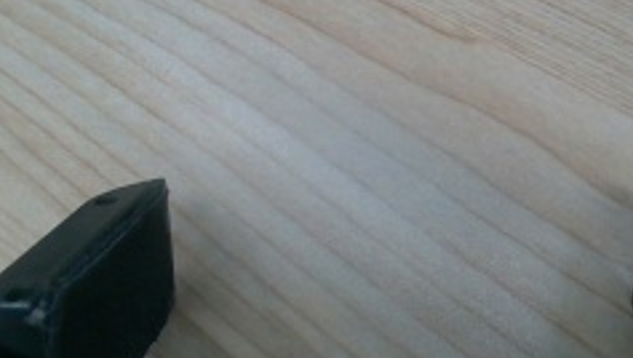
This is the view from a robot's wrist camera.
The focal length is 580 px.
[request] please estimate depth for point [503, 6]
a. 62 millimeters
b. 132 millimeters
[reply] b.
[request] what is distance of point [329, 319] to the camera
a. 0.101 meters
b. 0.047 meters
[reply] a.
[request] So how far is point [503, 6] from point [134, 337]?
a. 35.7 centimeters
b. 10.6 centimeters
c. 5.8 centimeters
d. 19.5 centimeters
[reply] b.
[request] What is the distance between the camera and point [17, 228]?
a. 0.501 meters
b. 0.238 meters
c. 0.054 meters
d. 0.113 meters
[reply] d.
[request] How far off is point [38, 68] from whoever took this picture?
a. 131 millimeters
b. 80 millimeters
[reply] a.
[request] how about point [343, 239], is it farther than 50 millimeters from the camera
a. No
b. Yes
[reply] b.
